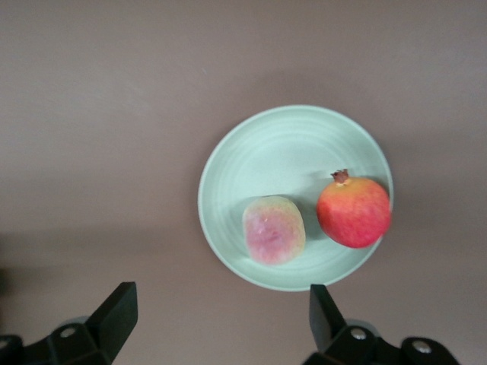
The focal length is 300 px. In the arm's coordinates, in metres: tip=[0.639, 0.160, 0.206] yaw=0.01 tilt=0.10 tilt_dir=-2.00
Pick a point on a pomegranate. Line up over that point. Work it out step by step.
Pomegranate: pixel (354, 214)
Spot straight below the gripper: (241, 199)
Offset right in the picture ~ 0.116 m
Offset up in the picture ~ 0.001 m
Picture right, in the arm's axes = (cos(yaw), sin(yaw)) = (cos(0.01), sin(0.01)) = (1.000, 0.010)
Picture up, in the arm's axes = (-sin(yaw), cos(yaw)) = (-0.010, 1.000)
Move = offset right * picture right + offset up * picture up = 0.116 * (1.000, 0.010) + 0.001 * (-0.010, 1.000) = (0.116, 0.002) m
Goal = tip + move = (0.639, 0.160) + (0.116, 0.002) = (0.755, 0.162) m
Length of the move = sqrt(0.116**2 + 0.002**2) = 0.116 m
Lined up before moving (within 0.02 m)? 0.116 >= 0.02, so no
